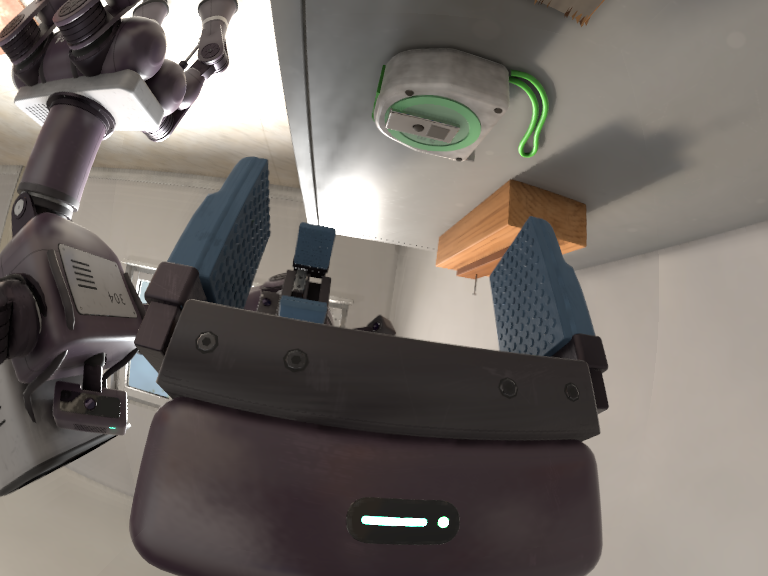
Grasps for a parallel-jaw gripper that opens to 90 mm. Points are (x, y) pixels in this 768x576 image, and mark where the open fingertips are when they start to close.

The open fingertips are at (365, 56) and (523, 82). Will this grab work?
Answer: Yes

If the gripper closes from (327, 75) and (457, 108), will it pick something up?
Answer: No

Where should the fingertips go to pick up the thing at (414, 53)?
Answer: [[368, 100], [513, 101]]

